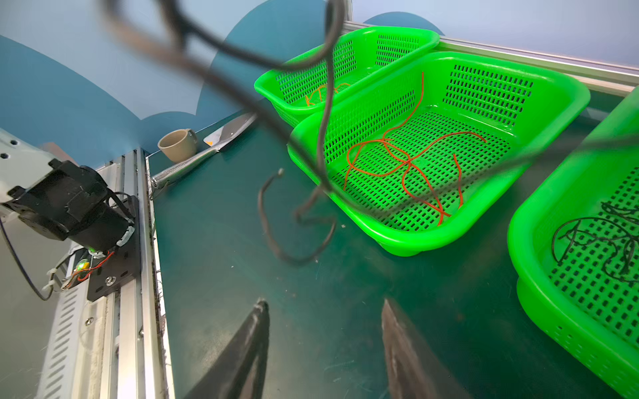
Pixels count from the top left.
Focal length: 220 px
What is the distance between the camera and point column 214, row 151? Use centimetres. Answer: 53.3 cm.
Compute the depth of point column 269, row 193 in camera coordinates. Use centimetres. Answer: 42.3 cm.
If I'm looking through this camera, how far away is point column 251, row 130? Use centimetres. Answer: 58.7 cm.
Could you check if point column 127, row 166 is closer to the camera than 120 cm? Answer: Yes.
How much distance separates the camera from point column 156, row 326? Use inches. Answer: 11.7 in.
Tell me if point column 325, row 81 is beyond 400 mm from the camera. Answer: Yes.
